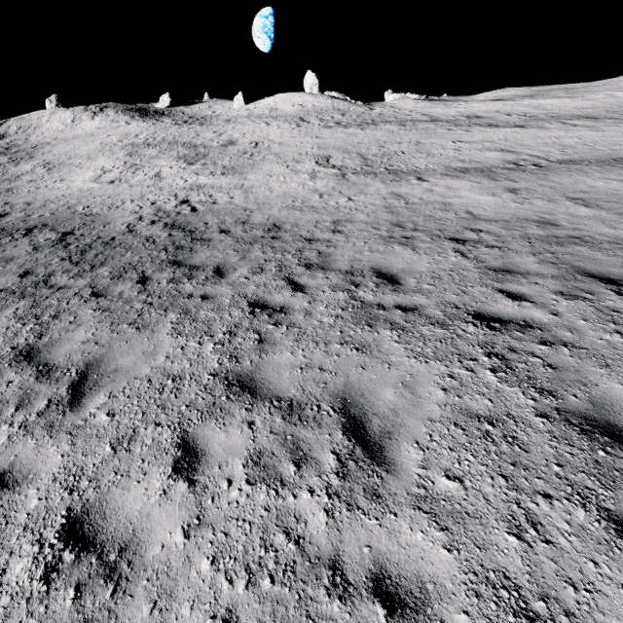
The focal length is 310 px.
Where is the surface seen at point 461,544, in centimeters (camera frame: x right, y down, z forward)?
(121, 187, 250)

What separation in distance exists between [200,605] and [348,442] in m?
1.80

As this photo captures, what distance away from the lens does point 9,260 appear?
10.2m

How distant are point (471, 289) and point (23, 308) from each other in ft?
31.5

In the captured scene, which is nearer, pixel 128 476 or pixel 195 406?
pixel 128 476

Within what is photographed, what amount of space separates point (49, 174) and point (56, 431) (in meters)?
33.5

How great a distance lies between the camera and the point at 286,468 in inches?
127

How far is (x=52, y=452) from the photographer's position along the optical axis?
3.66m

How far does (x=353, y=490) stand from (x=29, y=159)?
46220 millimetres

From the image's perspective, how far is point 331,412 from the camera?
12.3 feet

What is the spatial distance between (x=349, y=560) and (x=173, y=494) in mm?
1784

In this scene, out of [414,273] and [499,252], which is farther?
[499,252]

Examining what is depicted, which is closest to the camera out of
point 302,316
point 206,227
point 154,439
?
point 154,439

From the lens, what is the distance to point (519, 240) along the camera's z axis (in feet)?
26.3

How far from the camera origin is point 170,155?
2923cm

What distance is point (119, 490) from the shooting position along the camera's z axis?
3.18m

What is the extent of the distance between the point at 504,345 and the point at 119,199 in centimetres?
2123

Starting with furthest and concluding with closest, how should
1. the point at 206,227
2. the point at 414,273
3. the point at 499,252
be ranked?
the point at 206,227 → the point at 499,252 → the point at 414,273

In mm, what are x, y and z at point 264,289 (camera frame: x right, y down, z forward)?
(-1034, -480, 6824)

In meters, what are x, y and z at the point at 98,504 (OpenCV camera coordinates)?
(-2.10, 1.91, 3.07)

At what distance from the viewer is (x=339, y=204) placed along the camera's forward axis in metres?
13.2

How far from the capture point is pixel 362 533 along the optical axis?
2639 mm

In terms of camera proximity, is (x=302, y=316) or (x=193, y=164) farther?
(x=193, y=164)
